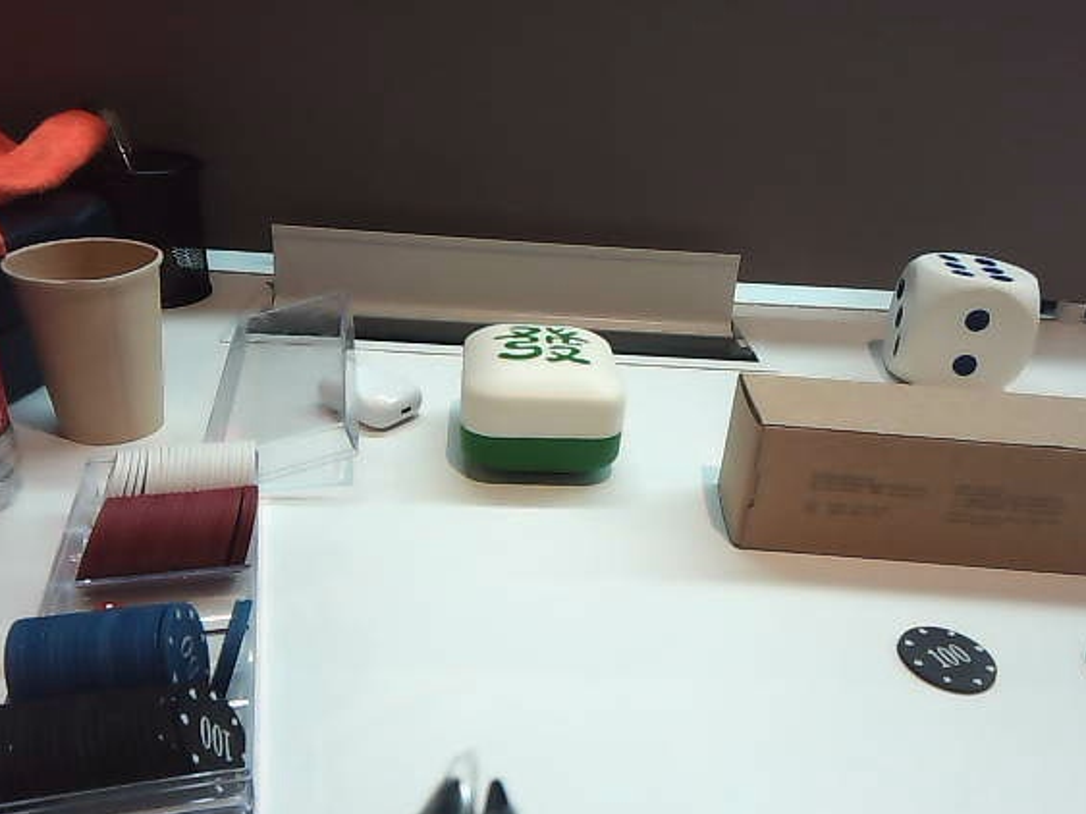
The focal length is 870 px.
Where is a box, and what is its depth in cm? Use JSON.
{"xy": [944, 477], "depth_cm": 40.6}
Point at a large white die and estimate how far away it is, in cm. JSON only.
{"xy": [963, 319], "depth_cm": 59.0}
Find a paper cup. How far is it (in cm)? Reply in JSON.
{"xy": [91, 334], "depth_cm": 43.7}
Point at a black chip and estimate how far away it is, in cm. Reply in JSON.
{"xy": [944, 658], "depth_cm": 36.2}
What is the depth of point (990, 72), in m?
0.666
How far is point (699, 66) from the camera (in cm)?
65.4
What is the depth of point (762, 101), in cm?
66.9
